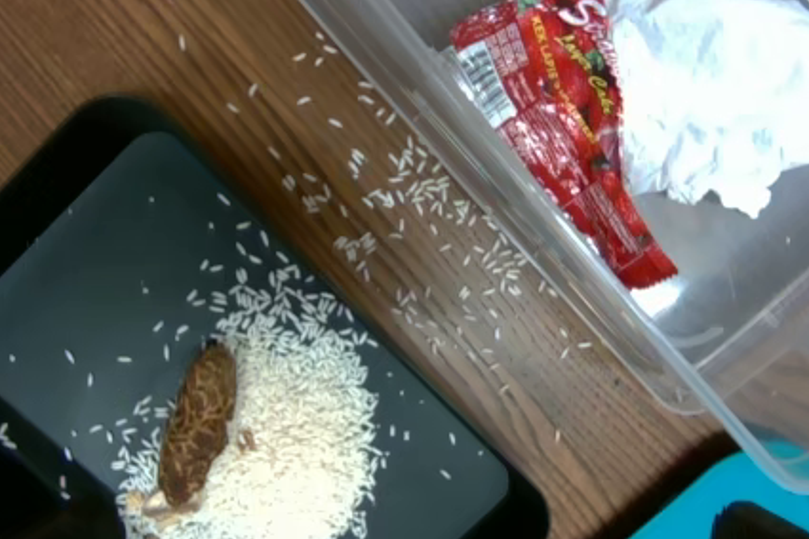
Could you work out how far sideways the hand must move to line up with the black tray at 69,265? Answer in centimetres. In the left-right direction, the black tray at 69,265 is displaced from the claw by 16.1 centimetres left.
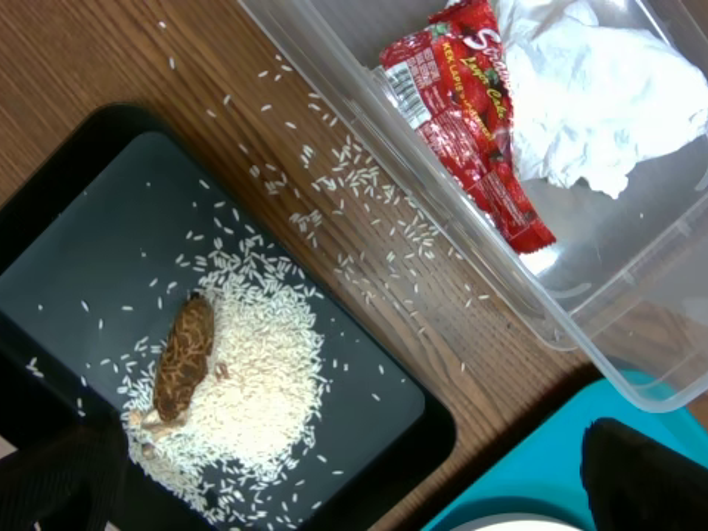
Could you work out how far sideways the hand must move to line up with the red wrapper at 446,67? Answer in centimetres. In the left-right direction, the red wrapper at 446,67 is displaced from the claw by 4.5 centimetres right.
